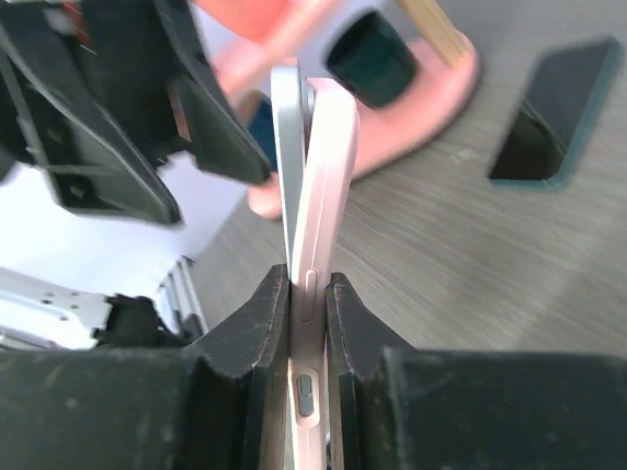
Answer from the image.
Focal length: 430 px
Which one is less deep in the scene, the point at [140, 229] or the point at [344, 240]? The point at [344, 240]
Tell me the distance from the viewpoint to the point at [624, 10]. 371 mm
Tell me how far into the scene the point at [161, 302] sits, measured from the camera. 838 mm
